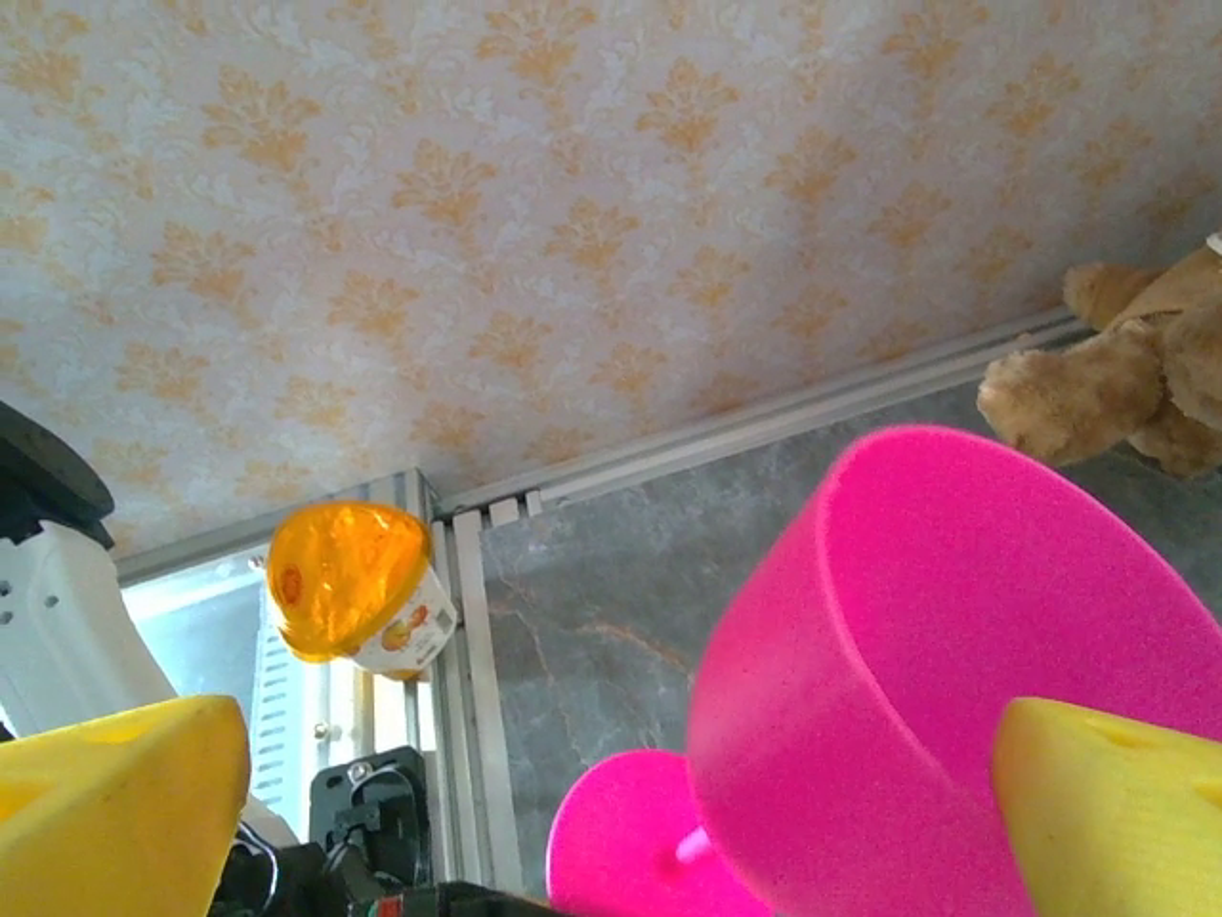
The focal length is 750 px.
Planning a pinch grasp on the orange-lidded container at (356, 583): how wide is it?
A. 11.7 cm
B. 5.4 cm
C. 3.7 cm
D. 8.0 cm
A

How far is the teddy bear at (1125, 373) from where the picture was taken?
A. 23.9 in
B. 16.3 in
B

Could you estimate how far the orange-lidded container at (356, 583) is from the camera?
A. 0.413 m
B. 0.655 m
A

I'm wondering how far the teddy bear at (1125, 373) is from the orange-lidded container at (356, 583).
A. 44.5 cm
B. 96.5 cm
A

